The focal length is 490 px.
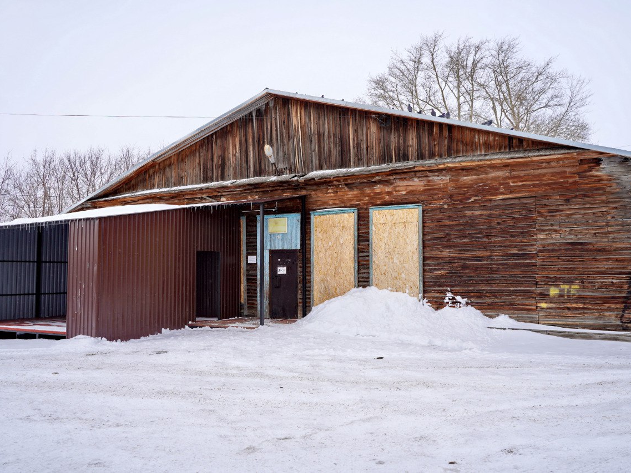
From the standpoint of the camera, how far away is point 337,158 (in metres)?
13.5

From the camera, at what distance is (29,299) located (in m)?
15.0

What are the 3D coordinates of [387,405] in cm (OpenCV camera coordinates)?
(84, 198, 569)

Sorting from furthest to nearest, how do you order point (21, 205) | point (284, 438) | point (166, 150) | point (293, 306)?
point (21, 205) > point (166, 150) > point (293, 306) > point (284, 438)

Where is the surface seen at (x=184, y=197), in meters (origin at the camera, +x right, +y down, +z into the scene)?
(-4.36, -1.31, 16.39)

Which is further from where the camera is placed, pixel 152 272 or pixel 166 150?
pixel 166 150

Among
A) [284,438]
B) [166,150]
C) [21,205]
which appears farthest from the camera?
[21,205]

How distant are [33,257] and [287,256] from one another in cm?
788

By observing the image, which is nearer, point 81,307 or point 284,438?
point 284,438

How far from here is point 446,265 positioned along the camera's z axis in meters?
11.6

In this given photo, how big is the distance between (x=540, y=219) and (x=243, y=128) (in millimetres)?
9105

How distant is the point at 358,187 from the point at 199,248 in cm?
459

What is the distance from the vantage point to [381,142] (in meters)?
12.8

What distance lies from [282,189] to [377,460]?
35.7 feet

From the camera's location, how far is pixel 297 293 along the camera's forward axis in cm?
1382

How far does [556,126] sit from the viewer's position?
28671mm

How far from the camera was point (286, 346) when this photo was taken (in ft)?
31.2

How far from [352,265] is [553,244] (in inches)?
191

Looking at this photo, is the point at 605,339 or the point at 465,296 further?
the point at 465,296

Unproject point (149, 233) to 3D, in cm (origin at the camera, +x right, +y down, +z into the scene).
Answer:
(-395, -7, 1175)

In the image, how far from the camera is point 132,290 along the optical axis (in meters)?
11.2

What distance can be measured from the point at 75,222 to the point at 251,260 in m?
5.21

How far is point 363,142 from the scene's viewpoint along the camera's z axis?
1314 centimetres
